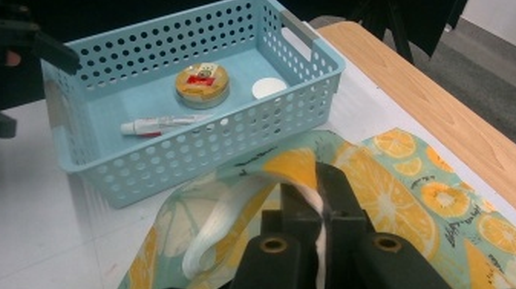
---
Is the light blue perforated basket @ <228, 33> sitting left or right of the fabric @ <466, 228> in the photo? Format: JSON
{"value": "left"}
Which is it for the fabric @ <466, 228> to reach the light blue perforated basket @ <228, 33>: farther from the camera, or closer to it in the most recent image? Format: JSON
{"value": "farther"}
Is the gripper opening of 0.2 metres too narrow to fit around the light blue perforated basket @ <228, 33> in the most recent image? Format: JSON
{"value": true}
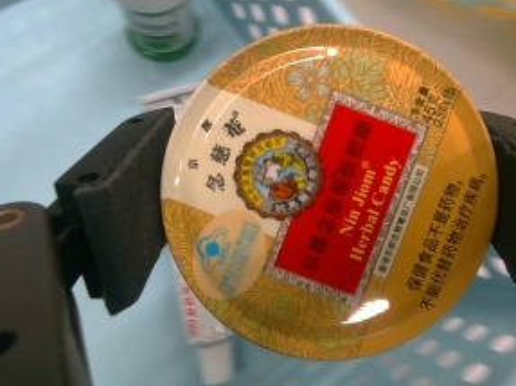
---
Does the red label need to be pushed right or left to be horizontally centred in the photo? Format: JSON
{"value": "left"}
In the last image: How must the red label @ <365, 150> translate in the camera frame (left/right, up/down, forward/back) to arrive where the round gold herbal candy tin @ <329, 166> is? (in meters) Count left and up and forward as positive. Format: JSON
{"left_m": 0.007, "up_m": -0.003, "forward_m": 0.000}
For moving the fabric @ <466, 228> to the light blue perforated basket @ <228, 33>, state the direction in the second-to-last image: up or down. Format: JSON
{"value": "up"}
